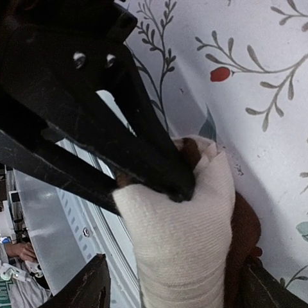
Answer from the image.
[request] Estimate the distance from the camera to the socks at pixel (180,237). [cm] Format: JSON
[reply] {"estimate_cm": 6.6}
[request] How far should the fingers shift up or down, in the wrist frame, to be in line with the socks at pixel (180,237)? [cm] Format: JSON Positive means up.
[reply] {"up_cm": 3.4}
